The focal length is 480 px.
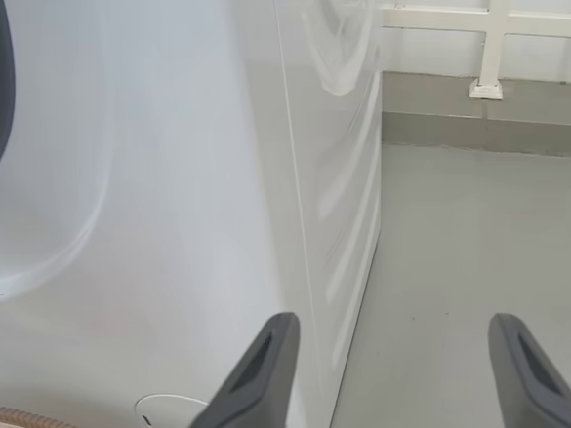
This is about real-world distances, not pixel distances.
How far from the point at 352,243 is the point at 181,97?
0.32 meters

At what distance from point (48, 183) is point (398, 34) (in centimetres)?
96.4

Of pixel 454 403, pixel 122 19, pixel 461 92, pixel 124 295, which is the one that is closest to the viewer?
pixel 122 19

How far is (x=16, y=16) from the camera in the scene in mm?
274

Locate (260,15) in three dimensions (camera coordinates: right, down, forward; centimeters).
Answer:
(-1.0, -9.2, 24.6)

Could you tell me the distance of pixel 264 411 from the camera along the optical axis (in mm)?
81

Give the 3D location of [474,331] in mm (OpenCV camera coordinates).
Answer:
(248, 154, 590)

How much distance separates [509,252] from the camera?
726 mm

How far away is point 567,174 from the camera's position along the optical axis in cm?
90.0

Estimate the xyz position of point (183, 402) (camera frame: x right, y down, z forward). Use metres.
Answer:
(-0.087, 0.159, 0.408)

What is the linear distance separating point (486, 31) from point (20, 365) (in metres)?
0.99

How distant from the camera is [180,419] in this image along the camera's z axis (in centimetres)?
42.8

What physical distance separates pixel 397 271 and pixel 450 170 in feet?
1.15

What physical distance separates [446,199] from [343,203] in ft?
1.52

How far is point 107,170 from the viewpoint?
0.956 ft

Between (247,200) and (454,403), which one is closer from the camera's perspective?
(247,200)

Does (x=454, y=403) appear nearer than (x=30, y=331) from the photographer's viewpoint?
No

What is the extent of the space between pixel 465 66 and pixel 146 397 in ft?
3.27

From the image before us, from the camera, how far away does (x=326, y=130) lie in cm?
38.5

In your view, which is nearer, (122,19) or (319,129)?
(122,19)

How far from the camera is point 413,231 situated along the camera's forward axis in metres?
0.79

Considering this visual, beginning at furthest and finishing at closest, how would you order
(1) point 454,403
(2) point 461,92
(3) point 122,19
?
(2) point 461,92, (1) point 454,403, (3) point 122,19

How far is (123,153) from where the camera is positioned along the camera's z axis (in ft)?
0.91
